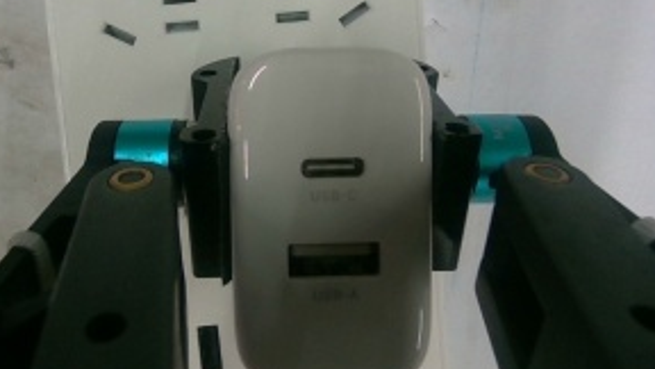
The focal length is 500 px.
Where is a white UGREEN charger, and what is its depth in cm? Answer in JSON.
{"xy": [328, 121], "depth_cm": 8.6}
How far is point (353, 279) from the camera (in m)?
0.09
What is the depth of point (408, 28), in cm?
11.4
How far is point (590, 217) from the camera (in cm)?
6.7
